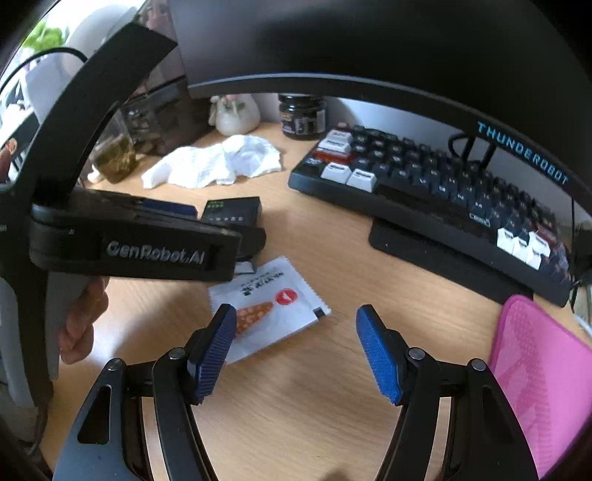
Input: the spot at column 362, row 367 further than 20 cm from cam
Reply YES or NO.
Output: NO
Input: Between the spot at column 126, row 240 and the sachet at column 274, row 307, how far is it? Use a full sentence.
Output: The real-world distance between the sachet at column 274, row 307 and the spot at column 126, row 240 is approximately 9.6 cm.
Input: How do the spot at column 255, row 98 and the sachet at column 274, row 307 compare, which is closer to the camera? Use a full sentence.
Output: Of the spot at column 255, row 98 and the sachet at column 274, row 307, the lower depth value goes to the sachet at column 274, row 307.
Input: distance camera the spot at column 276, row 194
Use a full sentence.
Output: As far as I can tell, the spot at column 276, row 194 is 21.3 cm from the camera.
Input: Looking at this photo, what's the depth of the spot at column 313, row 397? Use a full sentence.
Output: From the viewpoint of this photo, the spot at column 313, row 397 is 10.7 cm away.
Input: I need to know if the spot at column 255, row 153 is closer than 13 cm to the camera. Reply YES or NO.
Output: NO
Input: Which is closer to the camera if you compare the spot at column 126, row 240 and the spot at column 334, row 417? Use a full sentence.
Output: Of the spot at column 126, row 240 and the spot at column 334, row 417, the camera is closer to the spot at column 126, row 240.
